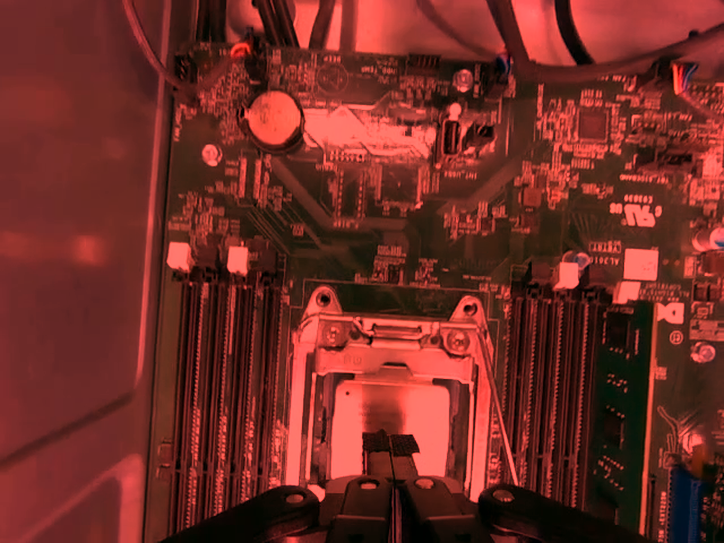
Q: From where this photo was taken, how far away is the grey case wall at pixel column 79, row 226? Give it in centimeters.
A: 12.4 cm
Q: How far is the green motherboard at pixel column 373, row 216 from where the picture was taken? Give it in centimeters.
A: 17.2 cm
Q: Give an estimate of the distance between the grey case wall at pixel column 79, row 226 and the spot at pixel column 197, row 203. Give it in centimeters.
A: 5.2 cm
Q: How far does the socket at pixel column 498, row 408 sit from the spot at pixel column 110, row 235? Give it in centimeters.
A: 14.8 cm
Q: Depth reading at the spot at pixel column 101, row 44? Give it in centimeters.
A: 12.8 cm
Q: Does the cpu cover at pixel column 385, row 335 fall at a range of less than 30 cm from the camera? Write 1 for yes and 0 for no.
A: 1
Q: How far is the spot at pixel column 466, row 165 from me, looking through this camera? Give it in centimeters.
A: 17.2 cm
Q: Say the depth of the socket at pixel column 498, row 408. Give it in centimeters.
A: 16.9 cm
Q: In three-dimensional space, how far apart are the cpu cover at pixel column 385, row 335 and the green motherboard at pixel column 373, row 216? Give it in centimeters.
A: 4.5 cm
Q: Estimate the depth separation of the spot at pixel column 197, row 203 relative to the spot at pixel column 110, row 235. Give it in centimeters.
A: 3.1 cm
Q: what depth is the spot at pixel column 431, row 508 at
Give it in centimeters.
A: 9.7 cm
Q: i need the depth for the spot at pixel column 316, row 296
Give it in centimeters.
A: 17.0 cm
